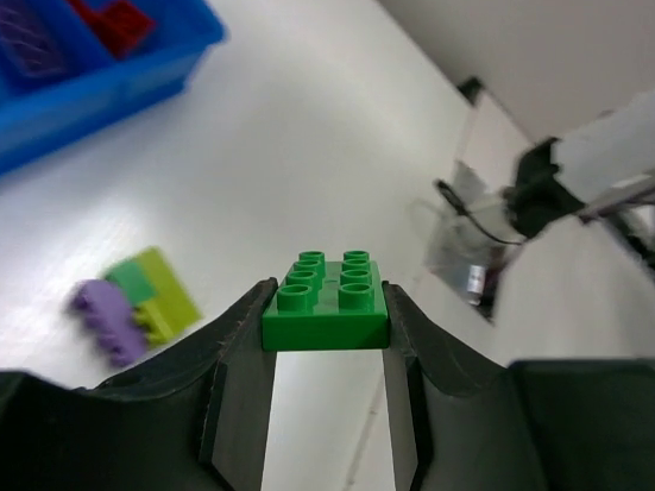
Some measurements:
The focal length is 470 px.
Q: How far back is pixel <492, 301> relative to pixel <35, 14>, as seen by the camera?
A: roughly 254 millimetres
Q: In this picture, how far from the camera is pixel <326, 304>?
A: roughly 128 millimetres
Q: How far is pixel <492, 301> to pixel <326, 304>?
A: roughly 523 millimetres
